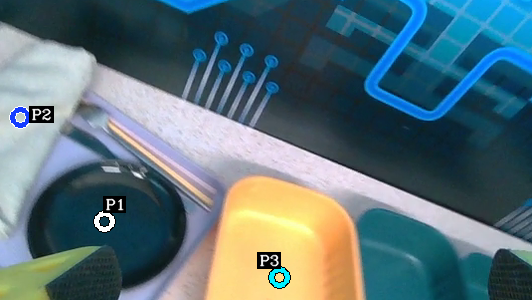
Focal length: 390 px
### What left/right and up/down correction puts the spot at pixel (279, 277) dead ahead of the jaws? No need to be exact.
About 3 cm to the left and 29 cm down.

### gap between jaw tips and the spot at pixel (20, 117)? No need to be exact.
Something like 45 cm.

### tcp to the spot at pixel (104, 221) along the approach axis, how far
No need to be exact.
Approximately 24 cm.

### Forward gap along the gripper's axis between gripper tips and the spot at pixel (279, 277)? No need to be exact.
The spot at pixel (279, 277) is 26 cm ahead.

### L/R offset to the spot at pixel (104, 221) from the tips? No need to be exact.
Maybe 21 cm to the left.

